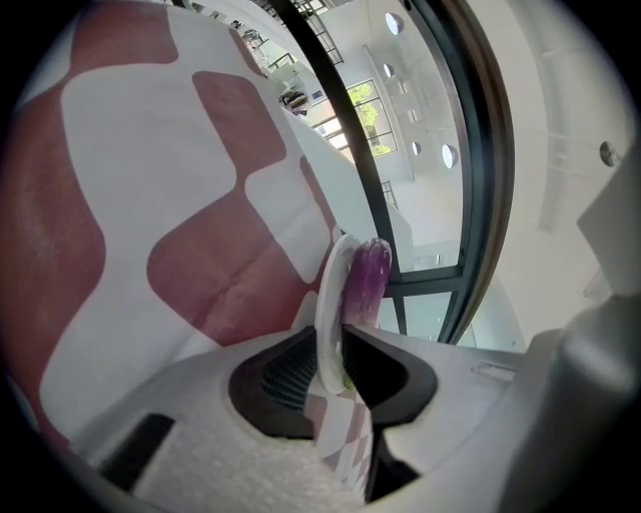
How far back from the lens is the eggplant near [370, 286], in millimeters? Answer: roughly 150 millimeters
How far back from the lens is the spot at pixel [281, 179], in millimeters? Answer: roughly 106 millimeters
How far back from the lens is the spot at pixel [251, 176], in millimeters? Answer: roughly 80 millimeters
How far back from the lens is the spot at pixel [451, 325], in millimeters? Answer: roughly 439 millimeters
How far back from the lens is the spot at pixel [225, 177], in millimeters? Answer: roughly 64 millimeters
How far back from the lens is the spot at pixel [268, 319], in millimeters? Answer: roughly 92 millimeters
